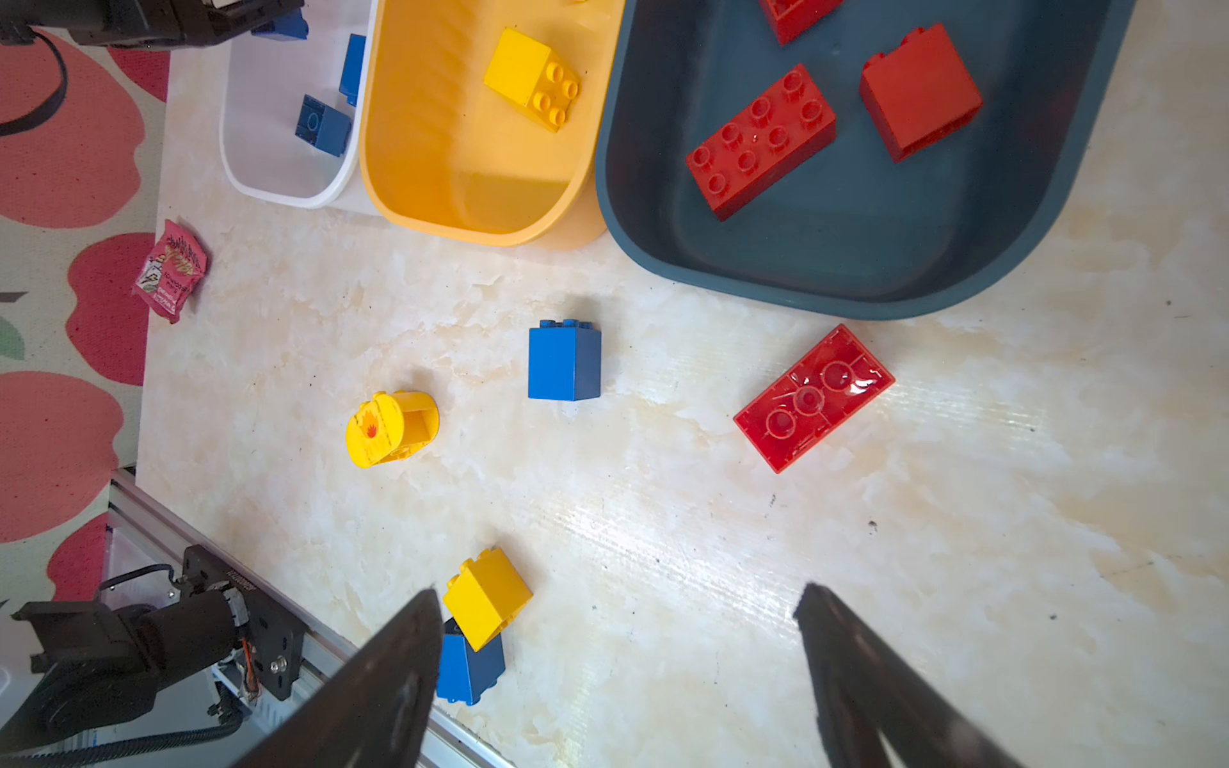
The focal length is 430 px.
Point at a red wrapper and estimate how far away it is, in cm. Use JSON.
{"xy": [171, 268], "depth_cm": 45.6}
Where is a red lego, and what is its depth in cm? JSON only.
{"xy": [814, 399], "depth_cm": 19.6}
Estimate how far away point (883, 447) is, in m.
0.203
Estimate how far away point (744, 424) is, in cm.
20.9
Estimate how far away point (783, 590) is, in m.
0.222
